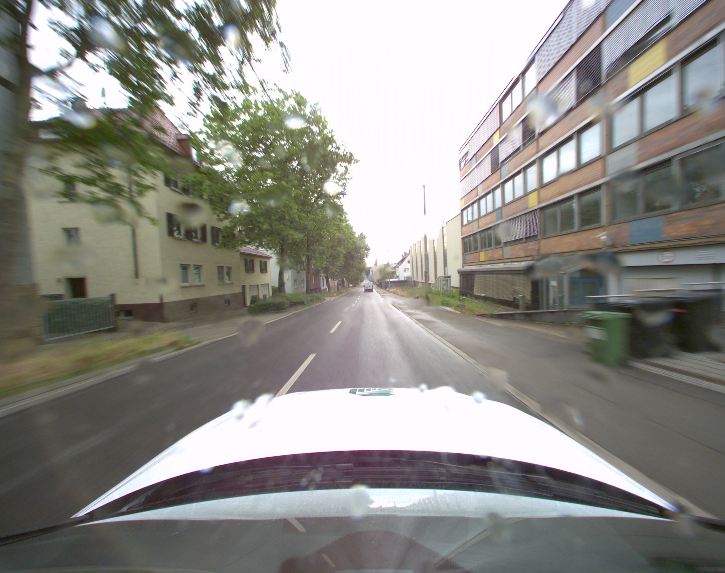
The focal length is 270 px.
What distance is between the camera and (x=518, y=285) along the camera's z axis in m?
20.0

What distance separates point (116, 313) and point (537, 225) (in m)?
24.3

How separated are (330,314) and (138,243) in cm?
1137

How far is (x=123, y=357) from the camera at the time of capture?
5548 millimetres

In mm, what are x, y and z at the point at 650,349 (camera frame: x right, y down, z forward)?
(5070, 1142, 4867)

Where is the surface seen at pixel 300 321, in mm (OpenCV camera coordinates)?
(-3101, 1669, 12512)

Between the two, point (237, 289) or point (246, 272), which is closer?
point (237, 289)

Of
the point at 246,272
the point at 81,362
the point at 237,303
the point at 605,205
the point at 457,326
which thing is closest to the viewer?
the point at 81,362

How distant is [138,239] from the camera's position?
15.0 meters

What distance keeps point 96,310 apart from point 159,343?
8686 millimetres

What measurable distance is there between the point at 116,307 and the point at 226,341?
868 cm

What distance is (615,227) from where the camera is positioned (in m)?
12.6

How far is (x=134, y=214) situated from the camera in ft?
25.4

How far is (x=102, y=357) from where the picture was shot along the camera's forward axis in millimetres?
5201

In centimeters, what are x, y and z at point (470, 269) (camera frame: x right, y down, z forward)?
(1096, -164, 2881)

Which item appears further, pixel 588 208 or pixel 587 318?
pixel 588 208

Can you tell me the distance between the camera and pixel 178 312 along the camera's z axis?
16.4 metres

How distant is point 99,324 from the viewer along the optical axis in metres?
12.1

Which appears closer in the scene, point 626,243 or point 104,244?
point 626,243

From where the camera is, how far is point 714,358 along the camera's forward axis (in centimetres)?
450

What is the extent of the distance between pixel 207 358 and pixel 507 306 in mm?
21085

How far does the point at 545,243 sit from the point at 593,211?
3.95 m

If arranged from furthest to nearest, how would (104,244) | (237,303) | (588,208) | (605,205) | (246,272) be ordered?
(246,272)
(237,303)
(588,208)
(104,244)
(605,205)
